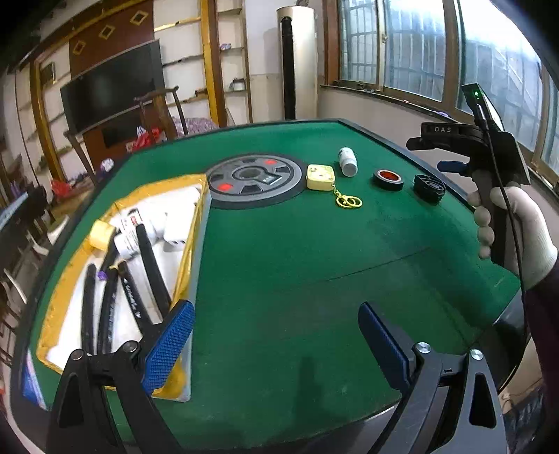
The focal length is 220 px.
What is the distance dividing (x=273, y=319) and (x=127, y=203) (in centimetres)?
30.7

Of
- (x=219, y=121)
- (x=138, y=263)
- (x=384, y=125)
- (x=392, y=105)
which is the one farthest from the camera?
(x=219, y=121)

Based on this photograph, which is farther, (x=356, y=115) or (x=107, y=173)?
(x=356, y=115)

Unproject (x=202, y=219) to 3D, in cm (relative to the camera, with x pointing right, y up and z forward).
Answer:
(-9.0, 2.6, 25.0)

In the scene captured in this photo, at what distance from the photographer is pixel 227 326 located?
0.575ft

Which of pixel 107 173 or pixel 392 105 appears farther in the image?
pixel 392 105

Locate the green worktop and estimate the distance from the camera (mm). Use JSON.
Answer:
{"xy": [280, 262], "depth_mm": 228}

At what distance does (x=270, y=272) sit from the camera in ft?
0.718

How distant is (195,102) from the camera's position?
1.767 meters

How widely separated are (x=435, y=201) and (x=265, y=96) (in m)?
2.227

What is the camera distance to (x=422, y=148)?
0.213 meters

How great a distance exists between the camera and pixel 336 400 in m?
0.124

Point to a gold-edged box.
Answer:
(69, 314)

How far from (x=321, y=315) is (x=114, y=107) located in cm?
248.3

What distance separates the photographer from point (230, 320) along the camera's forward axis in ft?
0.591

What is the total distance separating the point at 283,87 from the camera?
162.3 centimetres

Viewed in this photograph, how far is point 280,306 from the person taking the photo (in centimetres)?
19.0

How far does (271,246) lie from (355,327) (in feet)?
0.422

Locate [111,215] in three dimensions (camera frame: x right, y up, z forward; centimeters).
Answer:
(-27.7, 4.3, 28.2)

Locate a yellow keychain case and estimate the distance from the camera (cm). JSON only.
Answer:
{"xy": [320, 177], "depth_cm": 32.9}
